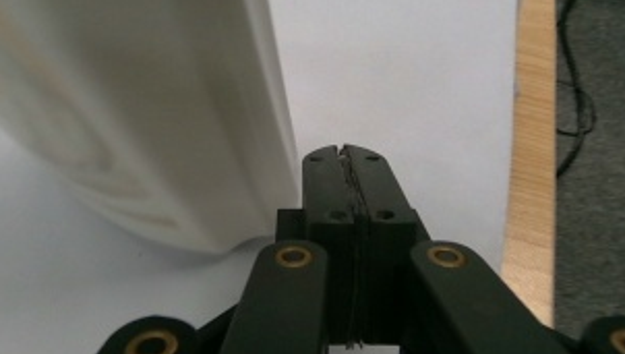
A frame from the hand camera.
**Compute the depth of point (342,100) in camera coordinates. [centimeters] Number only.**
15.6

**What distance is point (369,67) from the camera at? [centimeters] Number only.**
16.1

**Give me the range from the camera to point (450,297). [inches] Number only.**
2.5

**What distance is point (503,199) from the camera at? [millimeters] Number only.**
137

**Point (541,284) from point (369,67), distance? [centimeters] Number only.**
9.1

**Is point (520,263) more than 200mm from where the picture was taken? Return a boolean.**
false

